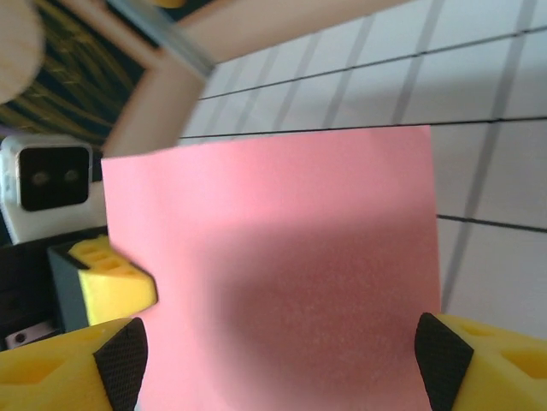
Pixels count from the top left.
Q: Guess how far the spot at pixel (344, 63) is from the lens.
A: approximately 48.3 cm
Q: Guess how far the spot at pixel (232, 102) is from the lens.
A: approximately 65.5 cm
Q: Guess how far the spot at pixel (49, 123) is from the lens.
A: approximately 63.8 cm
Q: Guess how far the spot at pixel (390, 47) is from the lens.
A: approximately 43.6 cm
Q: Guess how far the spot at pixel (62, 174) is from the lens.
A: approximately 20.9 cm
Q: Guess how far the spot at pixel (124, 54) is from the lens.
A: approximately 71.3 cm
